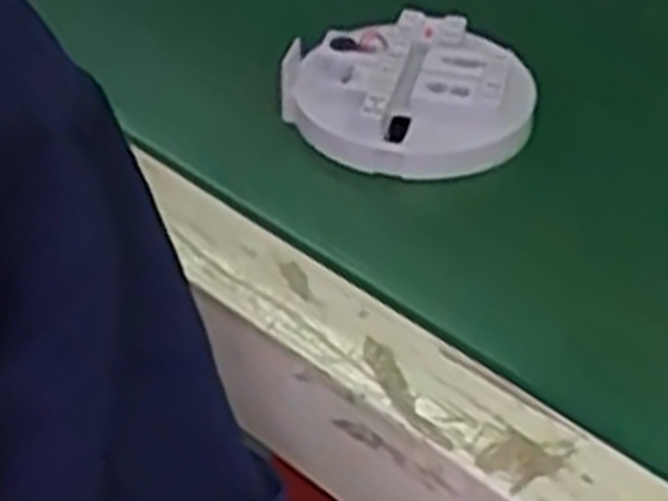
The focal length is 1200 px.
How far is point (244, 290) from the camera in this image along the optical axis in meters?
0.420

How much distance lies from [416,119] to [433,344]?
127 mm

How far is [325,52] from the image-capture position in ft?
1.706

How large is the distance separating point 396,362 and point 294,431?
49 mm

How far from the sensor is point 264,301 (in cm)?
41.6

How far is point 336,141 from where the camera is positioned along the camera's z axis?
481 millimetres

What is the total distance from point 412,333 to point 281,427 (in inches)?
2.38

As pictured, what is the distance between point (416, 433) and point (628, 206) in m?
0.593

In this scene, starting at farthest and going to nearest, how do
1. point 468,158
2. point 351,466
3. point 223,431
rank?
point 468,158
point 351,466
point 223,431

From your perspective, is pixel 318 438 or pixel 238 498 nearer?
pixel 238 498

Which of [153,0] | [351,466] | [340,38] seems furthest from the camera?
[153,0]

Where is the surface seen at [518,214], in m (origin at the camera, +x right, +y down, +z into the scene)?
(0.128, -0.025, 0.834)

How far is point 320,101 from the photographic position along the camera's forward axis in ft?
1.643

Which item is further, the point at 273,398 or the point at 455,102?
the point at 455,102

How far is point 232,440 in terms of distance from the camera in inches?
14.30

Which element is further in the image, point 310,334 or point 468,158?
point 468,158

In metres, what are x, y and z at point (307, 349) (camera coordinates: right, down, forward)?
(-0.009, 0.033, 0.400)

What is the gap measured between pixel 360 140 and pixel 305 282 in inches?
3.09

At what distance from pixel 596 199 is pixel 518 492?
0.600m

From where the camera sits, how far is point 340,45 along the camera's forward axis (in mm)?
529

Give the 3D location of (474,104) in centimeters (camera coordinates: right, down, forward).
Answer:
(5.6, -5.8, 48.2)

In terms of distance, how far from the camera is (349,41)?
524 mm

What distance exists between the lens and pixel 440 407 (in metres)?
0.377
